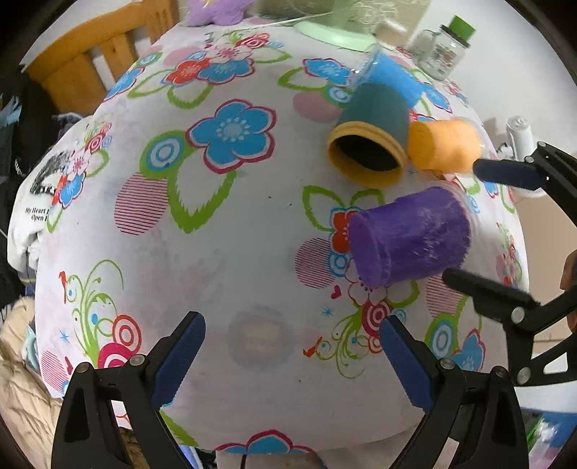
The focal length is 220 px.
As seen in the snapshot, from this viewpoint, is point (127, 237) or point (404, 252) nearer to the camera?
point (404, 252)

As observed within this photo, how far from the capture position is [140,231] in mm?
148

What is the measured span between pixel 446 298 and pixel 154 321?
10.15 inches

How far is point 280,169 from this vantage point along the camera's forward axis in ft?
0.581

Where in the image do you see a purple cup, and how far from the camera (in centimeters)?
(409, 240), 11.7 centimeters

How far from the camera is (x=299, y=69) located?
219 mm

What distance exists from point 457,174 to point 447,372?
0.891 feet

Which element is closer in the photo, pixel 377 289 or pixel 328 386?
pixel 328 386

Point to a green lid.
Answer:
(462, 27)

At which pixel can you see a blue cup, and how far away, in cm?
(391, 78), 17.3 cm

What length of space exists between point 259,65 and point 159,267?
0.886ft

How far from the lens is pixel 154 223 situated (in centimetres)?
15.2

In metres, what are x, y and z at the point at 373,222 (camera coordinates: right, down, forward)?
(0.050, -0.017, 0.126)

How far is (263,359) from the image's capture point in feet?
0.467

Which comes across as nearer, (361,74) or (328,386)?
(328,386)

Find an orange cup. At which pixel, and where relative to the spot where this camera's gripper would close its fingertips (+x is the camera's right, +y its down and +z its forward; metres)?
[445,144], offset (0.155, -0.141, 0.031)

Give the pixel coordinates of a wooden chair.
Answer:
(90, 54)

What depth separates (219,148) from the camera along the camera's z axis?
0.571ft

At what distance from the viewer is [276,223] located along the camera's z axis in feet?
0.544

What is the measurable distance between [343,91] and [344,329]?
267 millimetres

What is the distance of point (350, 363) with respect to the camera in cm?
15.0

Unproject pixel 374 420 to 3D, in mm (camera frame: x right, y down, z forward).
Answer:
(73, 147, 140)
